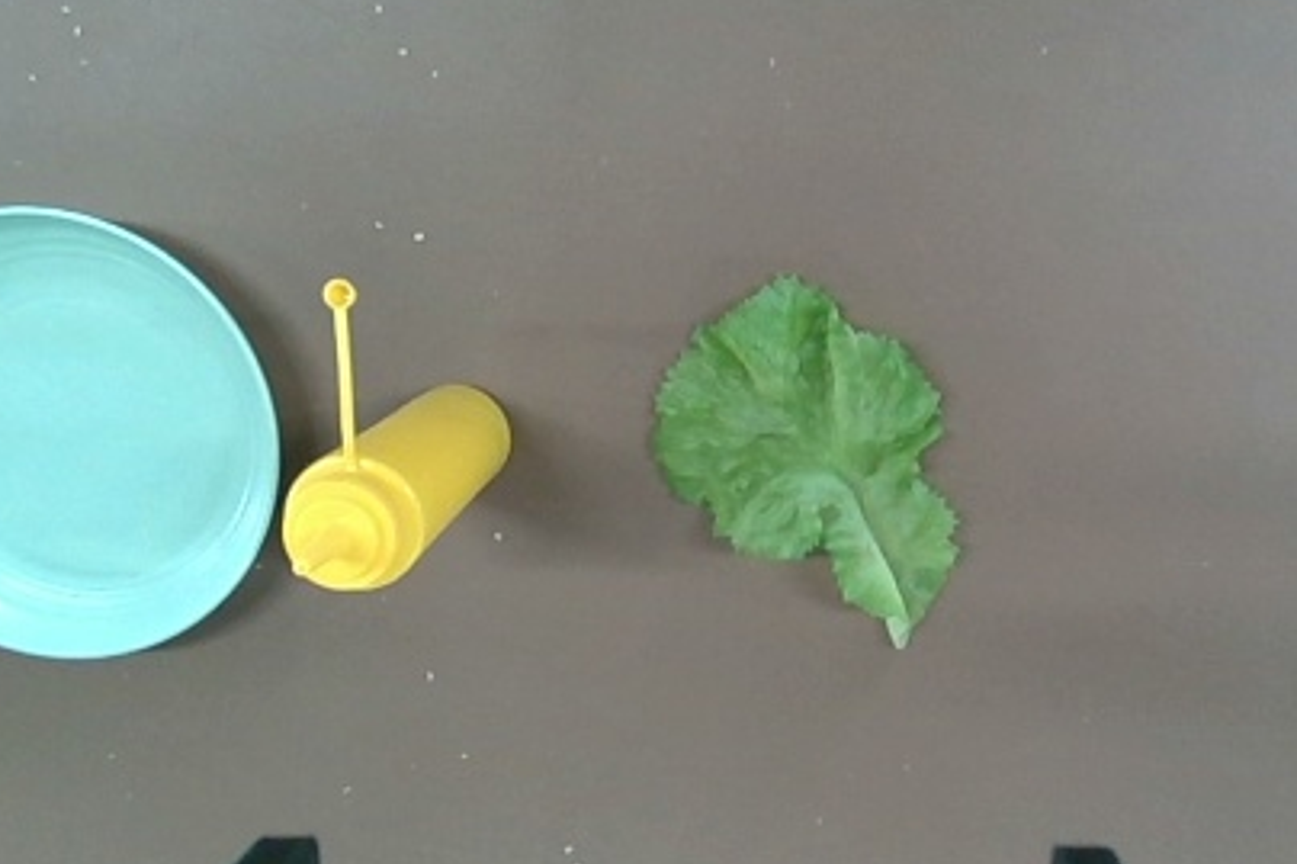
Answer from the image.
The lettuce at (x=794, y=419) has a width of 0.145 m.
